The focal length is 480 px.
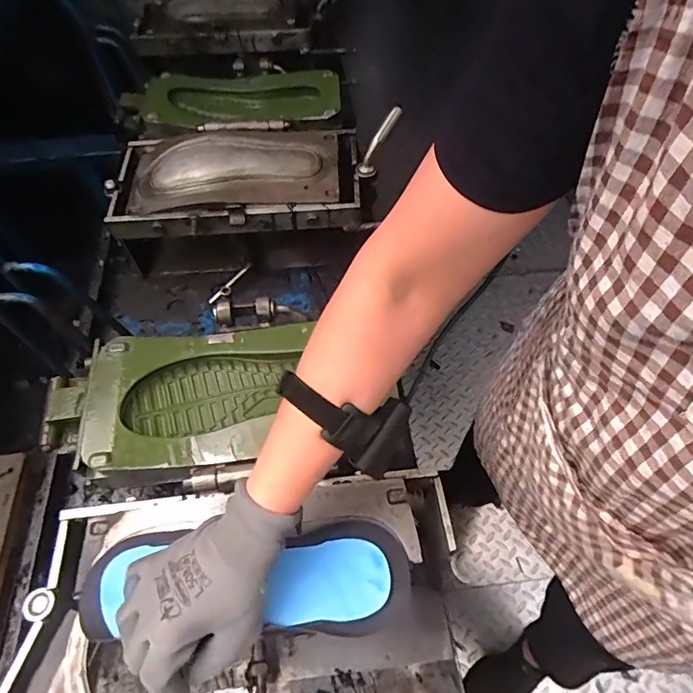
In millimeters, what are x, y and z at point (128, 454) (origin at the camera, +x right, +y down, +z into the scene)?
(-236, 116, 523)

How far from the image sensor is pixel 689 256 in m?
0.21

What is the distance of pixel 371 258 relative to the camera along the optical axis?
0.37 metres

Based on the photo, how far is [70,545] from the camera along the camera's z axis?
49.6 cm

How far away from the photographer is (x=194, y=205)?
763 millimetres

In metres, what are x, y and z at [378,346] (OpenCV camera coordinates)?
(0.025, 0.000, 0.372)

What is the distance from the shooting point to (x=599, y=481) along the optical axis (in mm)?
343

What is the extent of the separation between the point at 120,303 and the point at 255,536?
62.8 cm

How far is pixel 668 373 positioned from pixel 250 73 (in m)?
1.03

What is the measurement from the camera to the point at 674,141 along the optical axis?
19.6 centimetres

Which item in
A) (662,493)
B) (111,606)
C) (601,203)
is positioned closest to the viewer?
(601,203)

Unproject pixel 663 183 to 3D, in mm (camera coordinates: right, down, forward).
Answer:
(134, -69, 205)

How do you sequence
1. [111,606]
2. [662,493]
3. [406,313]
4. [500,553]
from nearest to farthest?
[662,493]
[406,313]
[111,606]
[500,553]

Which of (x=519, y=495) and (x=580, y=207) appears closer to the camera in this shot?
(x=580, y=207)

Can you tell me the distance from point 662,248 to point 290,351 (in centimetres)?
45.1

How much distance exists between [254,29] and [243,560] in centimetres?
121.4

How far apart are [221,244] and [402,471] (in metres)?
0.57

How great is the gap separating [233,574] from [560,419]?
0.917 ft

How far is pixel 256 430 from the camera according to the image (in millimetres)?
554

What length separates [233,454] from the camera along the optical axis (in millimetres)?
541

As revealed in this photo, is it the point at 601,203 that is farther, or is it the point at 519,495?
the point at 519,495

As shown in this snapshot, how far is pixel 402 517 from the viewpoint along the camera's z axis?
0.48 meters

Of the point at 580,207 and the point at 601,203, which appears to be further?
the point at 580,207
